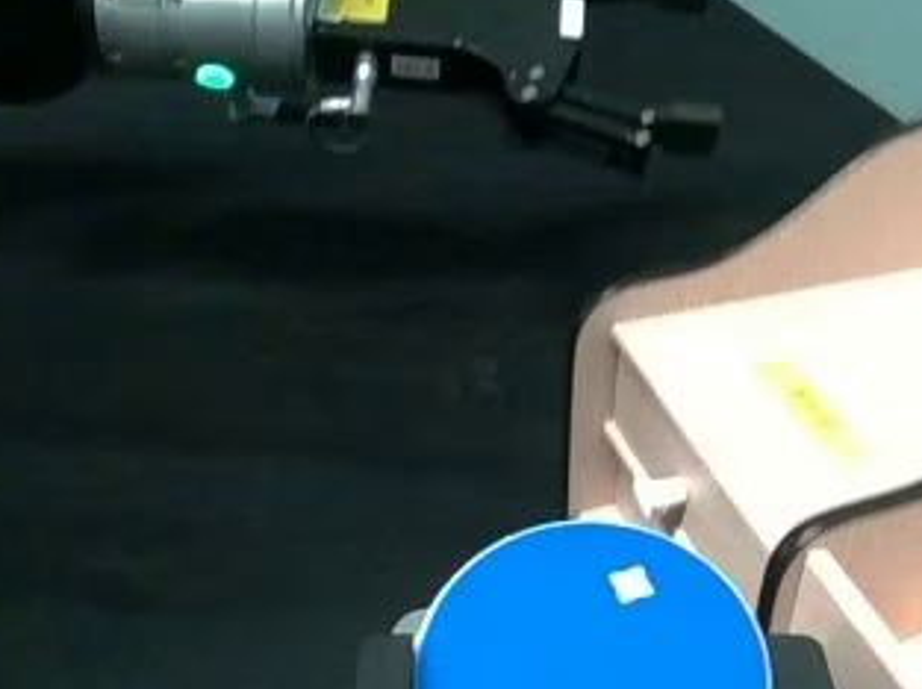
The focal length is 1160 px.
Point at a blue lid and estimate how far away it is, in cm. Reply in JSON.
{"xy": [593, 684], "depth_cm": 14.5}
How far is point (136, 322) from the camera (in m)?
0.50
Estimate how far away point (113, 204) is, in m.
0.58
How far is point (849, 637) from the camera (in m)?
0.26
